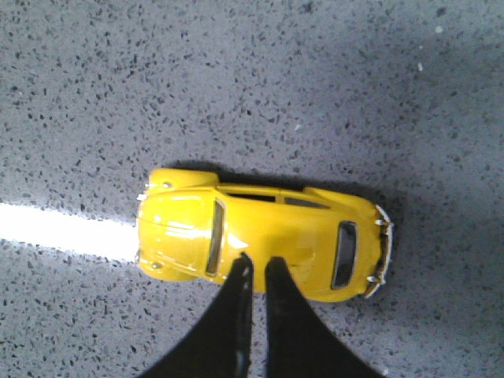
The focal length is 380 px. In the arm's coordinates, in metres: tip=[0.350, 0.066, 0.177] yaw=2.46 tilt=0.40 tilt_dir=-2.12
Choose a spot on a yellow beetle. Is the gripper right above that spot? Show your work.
Yellow beetle: at (197, 220)
Where the gripper would land: (263, 253)
Gap right in the picture: about -0.024 m
Gap up in the picture: about 0.018 m
Picture right, in the arm's axes = (cos(yaw), sin(yaw)) = (cos(2.46), sin(2.46)) = (-0.777, 0.630)
Picture up, in the arm's axes = (-sin(yaw), cos(yaw)) = (-0.630, -0.777)
Move = gap right * picture right + gap up * picture up = -0.024 * (-0.777, 0.630) + 0.018 * (-0.630, -0.777) = (0.007, -0.029) m
Target = tip + move = (0.350, 0.066) + (0.007, -0.029) = (0.357, 0.037) m
Length of the move = sqrt(0.007^2 + (-0.029)^2) = 0.030 m
Lined up (within 0.02 m)? 0.030 >= 0.02, so no
